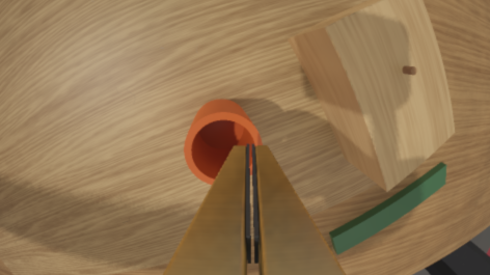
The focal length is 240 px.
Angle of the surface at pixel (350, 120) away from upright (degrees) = 0
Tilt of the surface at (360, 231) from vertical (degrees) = 90
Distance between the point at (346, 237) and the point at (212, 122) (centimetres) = 14.7
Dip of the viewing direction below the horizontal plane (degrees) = 72
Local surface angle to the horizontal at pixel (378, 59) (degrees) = 0
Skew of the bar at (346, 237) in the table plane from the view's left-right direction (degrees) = 23
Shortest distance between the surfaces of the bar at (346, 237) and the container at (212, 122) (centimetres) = 11.3
